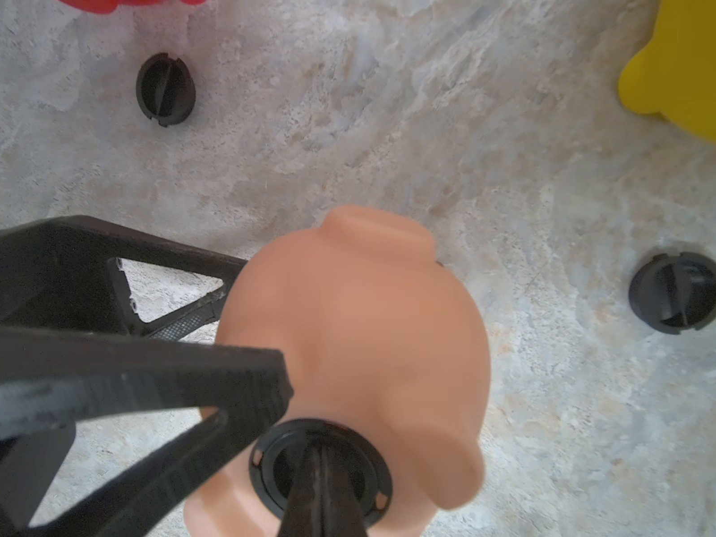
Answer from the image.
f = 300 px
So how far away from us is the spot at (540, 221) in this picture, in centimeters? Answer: 17.6 cm
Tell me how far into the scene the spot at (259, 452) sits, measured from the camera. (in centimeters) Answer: 8.8 cm
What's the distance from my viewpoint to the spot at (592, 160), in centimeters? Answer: 17.3 cm
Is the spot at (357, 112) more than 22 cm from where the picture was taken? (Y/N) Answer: N
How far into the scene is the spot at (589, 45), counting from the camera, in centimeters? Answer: 17.0 cm
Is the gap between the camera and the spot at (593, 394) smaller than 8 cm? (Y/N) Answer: N
